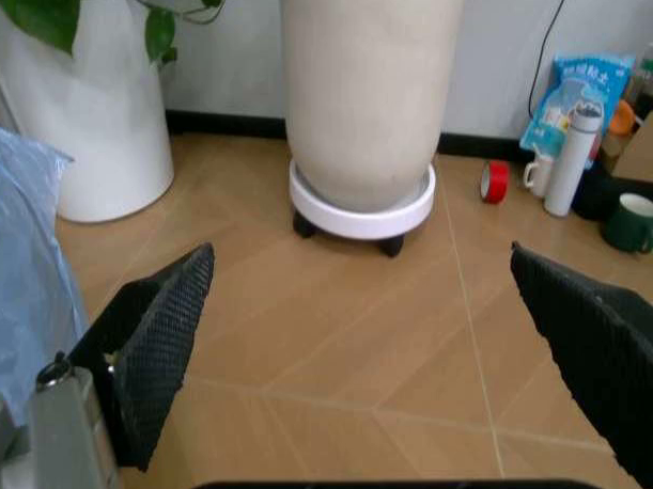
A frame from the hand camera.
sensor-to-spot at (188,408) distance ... 582 millimeters.
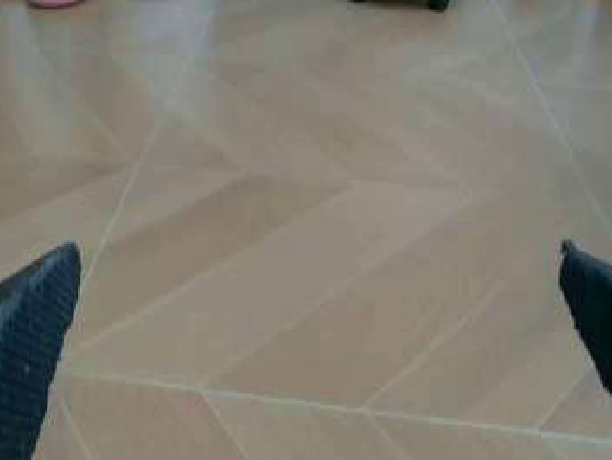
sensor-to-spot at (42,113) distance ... 1119 millimeters.
